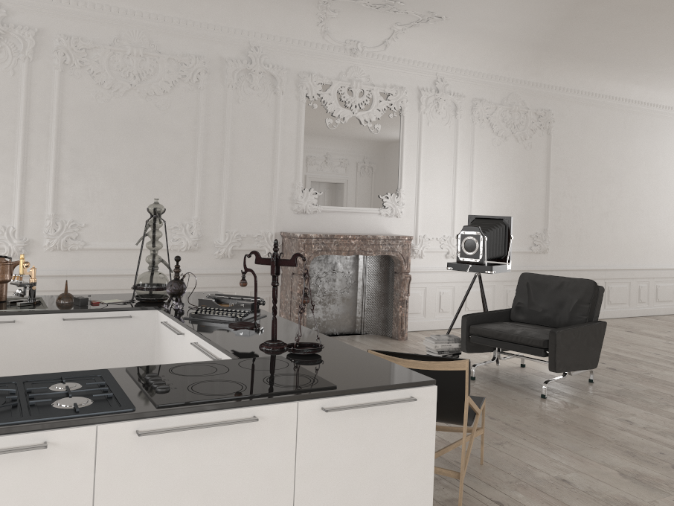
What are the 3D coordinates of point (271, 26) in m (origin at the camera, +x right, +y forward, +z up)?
(-0.74, 7.26, 2.55)

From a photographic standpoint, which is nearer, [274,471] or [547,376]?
[274,471]

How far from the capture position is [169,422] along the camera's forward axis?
205cm

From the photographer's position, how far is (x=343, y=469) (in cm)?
235

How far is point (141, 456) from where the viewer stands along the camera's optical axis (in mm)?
2020

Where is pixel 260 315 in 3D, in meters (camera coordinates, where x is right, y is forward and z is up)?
(-0.44, 3.80, -0.35)

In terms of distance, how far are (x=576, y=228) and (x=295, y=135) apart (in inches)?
188

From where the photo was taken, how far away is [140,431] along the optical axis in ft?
6.54

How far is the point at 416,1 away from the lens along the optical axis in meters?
6.94

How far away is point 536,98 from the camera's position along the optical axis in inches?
365

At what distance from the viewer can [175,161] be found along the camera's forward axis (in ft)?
22.8

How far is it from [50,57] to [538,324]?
17.6 ft

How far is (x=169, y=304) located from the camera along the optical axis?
396cm

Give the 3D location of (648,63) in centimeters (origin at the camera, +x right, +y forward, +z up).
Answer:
(450, 920, 273)

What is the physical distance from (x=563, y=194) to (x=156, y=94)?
6029 millimetres

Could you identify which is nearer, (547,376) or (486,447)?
(486,447)

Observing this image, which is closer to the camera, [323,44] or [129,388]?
[129,388]

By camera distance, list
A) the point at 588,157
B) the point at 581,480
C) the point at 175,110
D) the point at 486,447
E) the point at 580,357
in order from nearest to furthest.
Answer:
the point at 581,480 < the point at 486,447 < the point at 580,357 < the point at 175,110 < the point at 588,157

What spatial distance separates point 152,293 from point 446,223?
5253mm

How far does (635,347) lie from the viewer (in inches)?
315

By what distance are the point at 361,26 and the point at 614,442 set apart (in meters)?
5.29

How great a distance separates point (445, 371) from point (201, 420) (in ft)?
5.61

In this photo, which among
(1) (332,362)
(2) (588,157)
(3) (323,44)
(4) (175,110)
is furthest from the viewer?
(2) (588,157)
